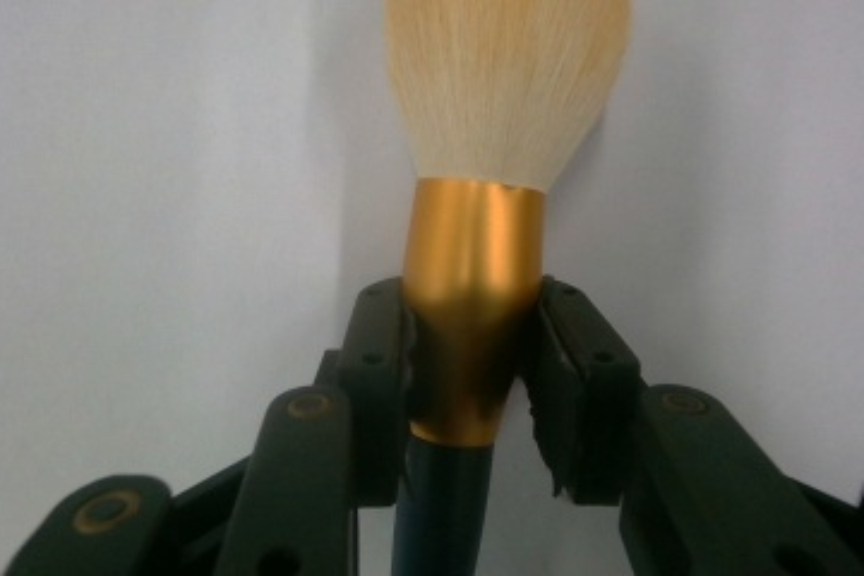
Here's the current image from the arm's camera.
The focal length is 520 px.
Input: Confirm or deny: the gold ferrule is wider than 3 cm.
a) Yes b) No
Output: b)
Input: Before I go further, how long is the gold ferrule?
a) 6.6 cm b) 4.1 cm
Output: b)
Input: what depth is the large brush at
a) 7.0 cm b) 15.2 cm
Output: a)
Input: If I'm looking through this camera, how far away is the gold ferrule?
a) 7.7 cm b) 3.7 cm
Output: a)
